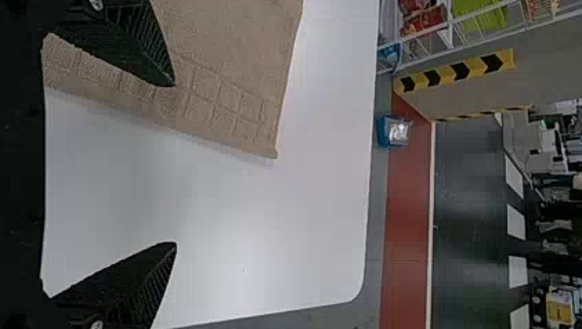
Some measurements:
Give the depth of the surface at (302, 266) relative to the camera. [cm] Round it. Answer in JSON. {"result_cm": 39}
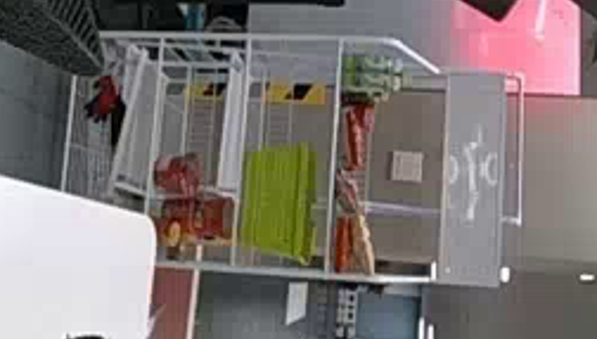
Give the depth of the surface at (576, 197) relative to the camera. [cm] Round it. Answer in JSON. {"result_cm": 203}
